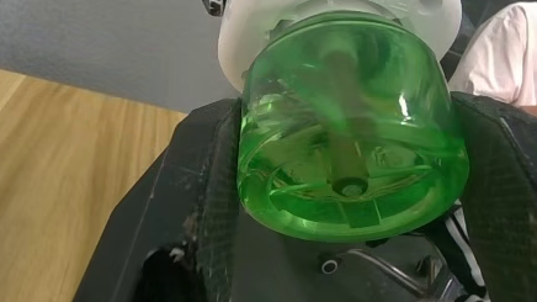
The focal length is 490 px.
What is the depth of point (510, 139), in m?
0.07
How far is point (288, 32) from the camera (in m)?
0.09
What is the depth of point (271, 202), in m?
0.09
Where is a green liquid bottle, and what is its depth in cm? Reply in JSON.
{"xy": [351, 152], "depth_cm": 8.1}
